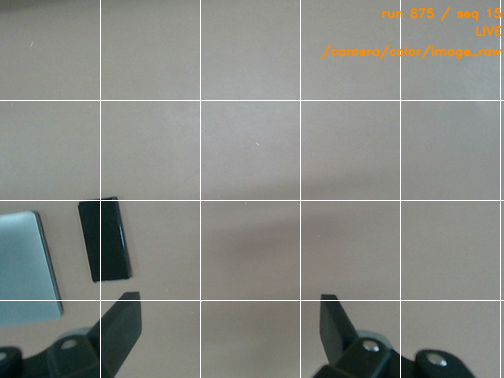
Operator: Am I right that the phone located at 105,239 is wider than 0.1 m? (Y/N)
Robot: N
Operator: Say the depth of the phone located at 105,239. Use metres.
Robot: about 0.563 m
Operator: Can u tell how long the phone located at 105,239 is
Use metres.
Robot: about 0.156 m
